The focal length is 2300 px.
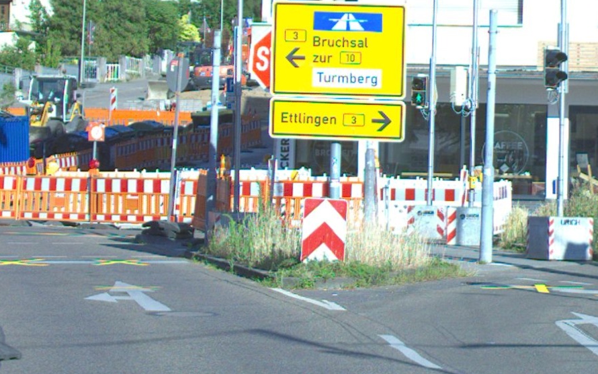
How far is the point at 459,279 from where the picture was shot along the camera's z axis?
1109 inches

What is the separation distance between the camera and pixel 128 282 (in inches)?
1036

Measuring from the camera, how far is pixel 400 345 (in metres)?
18.8

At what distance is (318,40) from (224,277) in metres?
3.37

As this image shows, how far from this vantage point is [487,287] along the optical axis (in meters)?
26.7

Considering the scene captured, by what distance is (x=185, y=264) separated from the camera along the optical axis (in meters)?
30.9

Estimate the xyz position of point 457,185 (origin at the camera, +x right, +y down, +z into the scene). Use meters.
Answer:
(3.14, -0.03, 45.58)

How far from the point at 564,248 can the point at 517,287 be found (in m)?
5.96

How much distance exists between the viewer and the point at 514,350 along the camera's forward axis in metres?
18.7

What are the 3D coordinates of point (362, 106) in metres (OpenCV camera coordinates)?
(0.80, -1.00, 29.11)

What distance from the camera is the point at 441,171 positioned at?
164 feet

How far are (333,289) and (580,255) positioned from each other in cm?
708

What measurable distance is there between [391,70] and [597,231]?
5.11 metres

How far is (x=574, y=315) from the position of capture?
22.0 meters

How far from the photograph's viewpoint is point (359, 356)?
17.9m

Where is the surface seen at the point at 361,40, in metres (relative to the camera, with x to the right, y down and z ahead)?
(0.80, -1.83, 29.10)
